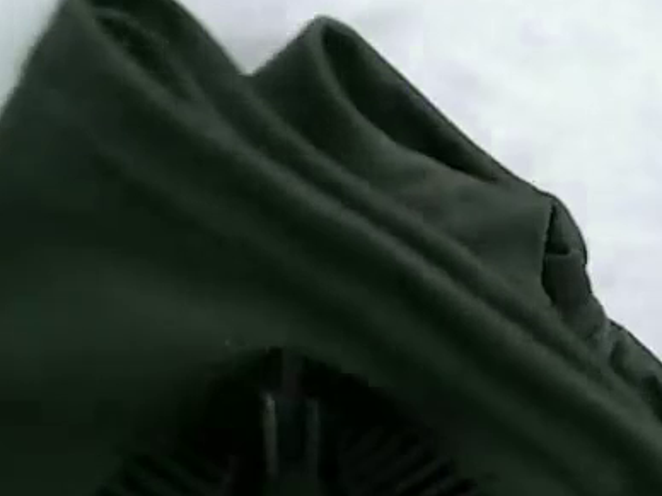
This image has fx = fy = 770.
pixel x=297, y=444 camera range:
12.0 centimetres.
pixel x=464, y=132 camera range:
15.8 centimetres.
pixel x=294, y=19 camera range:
15.6 centimetres.
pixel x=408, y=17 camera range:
15.4 centimetres.
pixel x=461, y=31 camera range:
15.4 centimetres.
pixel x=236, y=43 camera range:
15.7 centimetres.
